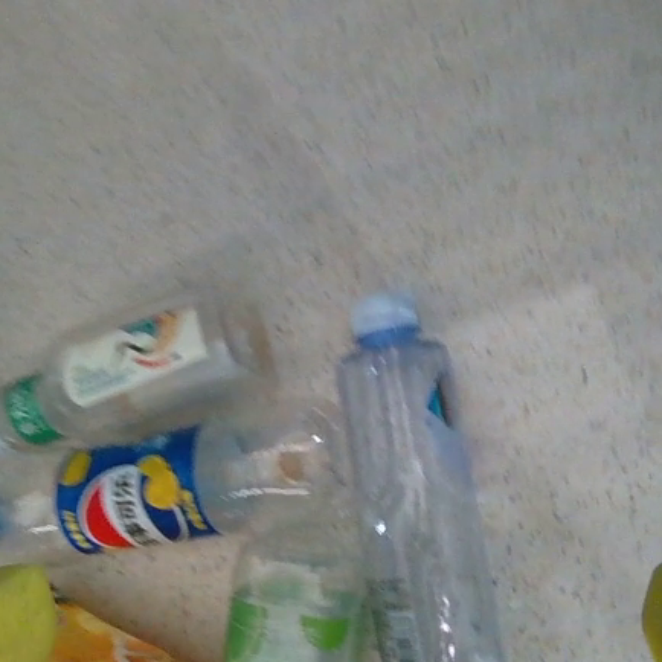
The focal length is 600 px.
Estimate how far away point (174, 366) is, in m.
0.281
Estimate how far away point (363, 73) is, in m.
0.347
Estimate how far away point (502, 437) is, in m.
0.296
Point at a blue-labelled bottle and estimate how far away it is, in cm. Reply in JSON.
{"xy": [235, 472], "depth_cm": 27.2}
